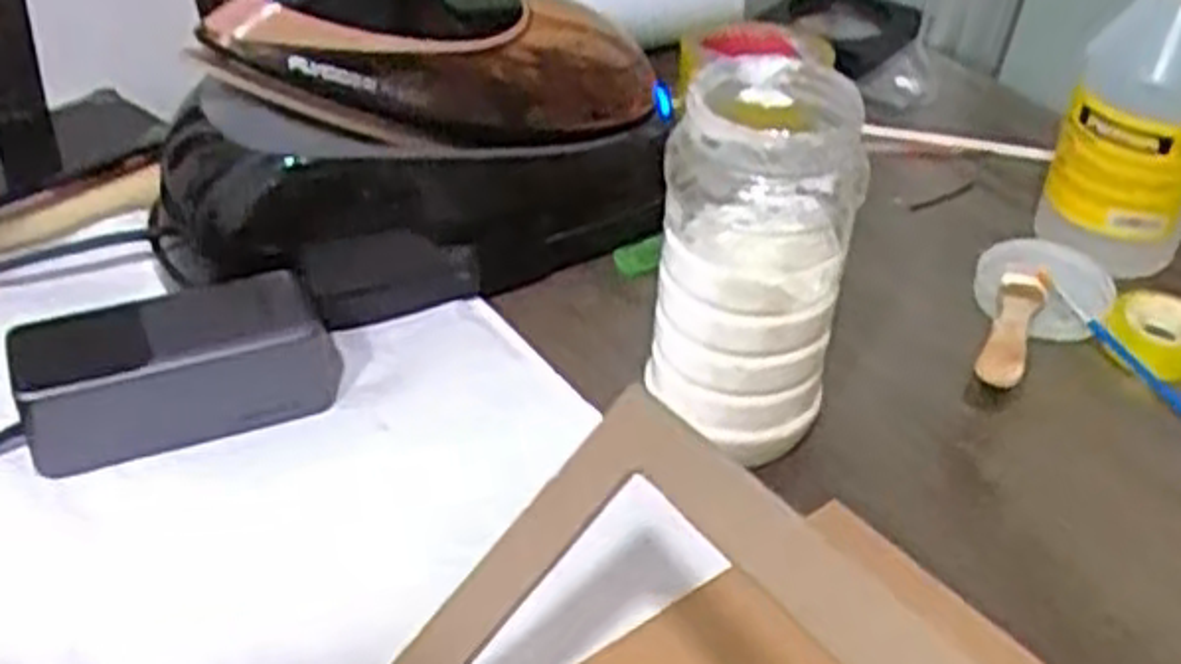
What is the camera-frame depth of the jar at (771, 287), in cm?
51.9
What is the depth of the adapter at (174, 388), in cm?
54.9
